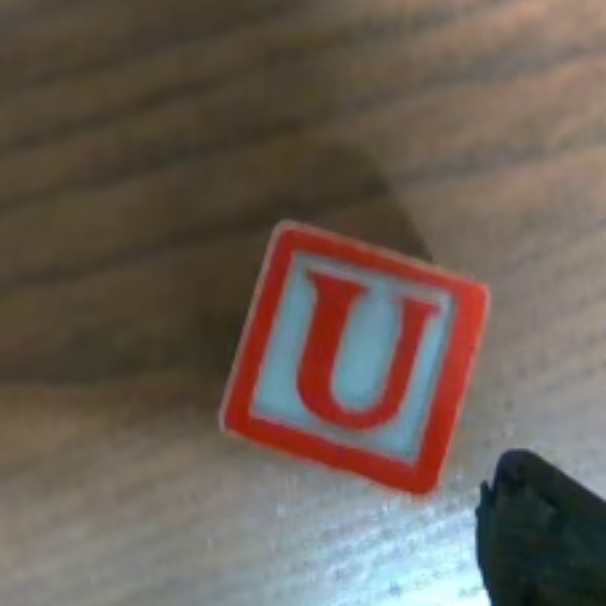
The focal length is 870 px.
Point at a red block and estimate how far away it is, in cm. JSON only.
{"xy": [364, 335], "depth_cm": 11.6}
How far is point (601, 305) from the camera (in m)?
0.143
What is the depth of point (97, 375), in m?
0.151
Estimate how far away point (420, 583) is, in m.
0.142
